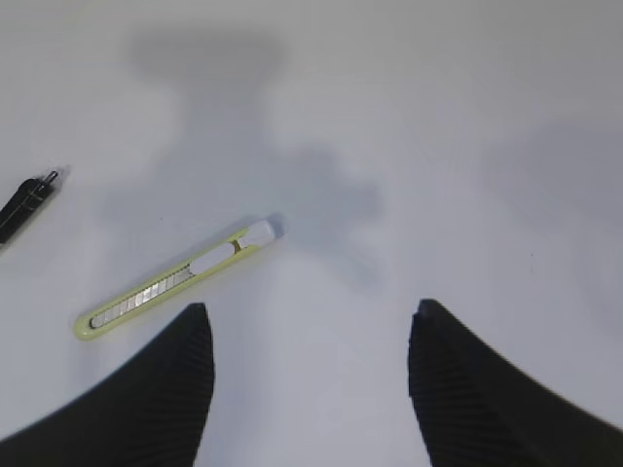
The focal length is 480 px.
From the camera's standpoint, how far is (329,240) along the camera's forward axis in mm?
289

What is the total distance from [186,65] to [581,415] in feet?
0.94

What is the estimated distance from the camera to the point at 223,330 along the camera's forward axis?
283 mm

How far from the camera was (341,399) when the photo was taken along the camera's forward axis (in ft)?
0.92

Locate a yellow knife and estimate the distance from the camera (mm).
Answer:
[175, 276], 278 mm

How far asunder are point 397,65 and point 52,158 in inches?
8.68

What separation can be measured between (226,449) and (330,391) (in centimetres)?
6.8

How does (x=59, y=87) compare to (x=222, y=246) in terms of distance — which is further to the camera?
(x=59, y=87)

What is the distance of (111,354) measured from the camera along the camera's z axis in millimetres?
281

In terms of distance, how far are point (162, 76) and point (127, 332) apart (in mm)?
157

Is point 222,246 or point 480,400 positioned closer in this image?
point 480,400

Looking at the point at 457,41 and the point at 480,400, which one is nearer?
the point at 480,400

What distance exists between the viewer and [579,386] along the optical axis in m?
0.28

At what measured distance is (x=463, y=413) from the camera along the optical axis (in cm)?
8.5

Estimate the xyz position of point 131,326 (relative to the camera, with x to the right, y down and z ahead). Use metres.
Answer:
(-0.106, 0.066, 0.282)

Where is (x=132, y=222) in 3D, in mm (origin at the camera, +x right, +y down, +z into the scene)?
(-109, 5, 289)

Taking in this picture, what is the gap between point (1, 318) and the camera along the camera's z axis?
28.3 centimetres

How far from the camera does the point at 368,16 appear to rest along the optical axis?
30.5 centimetres
